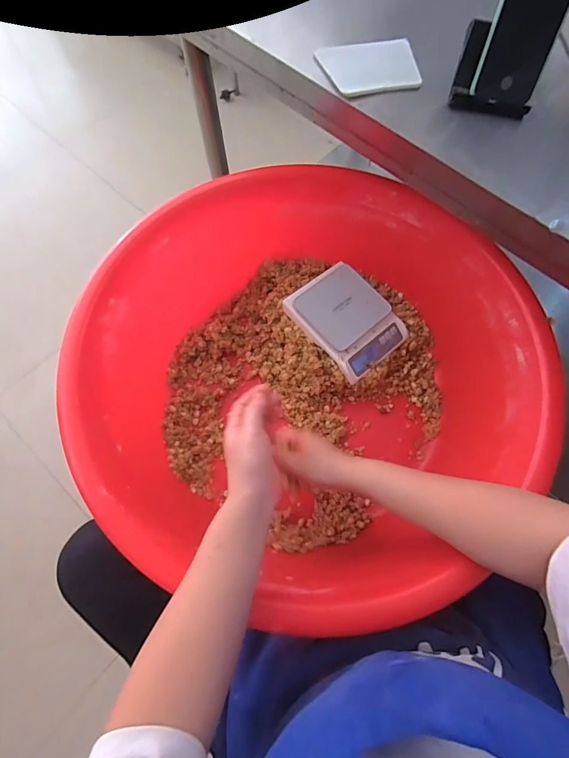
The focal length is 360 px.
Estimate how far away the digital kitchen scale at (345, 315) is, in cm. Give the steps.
Edge pixels: (311, 280), (384, 358)
True size: about 18.5 cm
Size in pixels = sqrt((384 - 311)^2 + (358 - 280)^2) = 107 px
Depth = focal length * true size / size in pixels = 360 * 18.5 / 107 = 62.2 cm
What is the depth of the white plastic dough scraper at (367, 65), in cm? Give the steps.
Edge pixels: (324, 74), (416, 63)
True size: about 12.1 cm
Size in pixels = sqrt((416 - 324)^2 + (74 - 63)^2) = 93 px
Depth = focal length * true size / size in pixels = 360 * 12.1 / 93 = 46.8 cm
